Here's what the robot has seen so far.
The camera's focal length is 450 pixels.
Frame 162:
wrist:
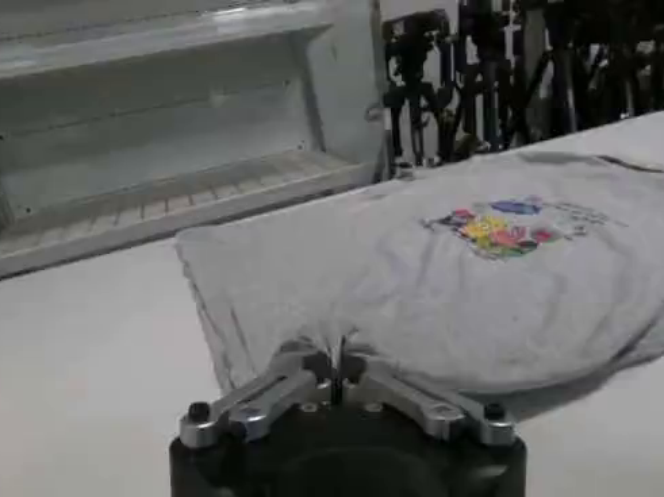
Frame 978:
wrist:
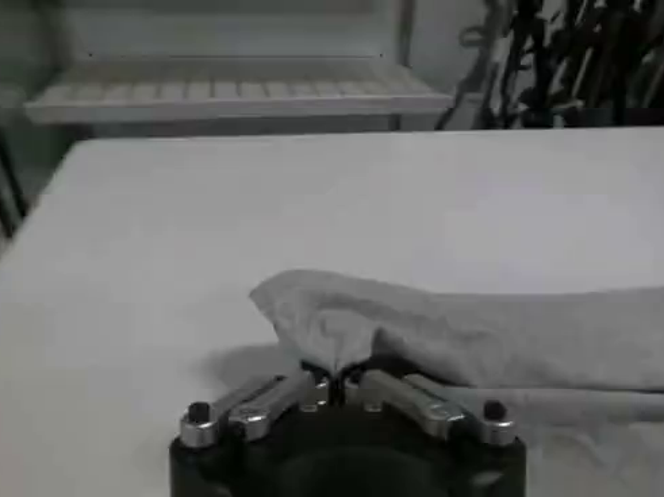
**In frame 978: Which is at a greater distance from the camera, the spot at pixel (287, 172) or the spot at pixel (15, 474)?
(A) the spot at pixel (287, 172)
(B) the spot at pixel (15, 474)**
A

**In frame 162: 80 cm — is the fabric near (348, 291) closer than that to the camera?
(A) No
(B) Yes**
B

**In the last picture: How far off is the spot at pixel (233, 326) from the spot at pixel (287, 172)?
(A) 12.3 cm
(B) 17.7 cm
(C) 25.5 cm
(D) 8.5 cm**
C

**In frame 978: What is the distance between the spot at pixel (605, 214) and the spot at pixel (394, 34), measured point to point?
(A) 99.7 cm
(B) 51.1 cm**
A

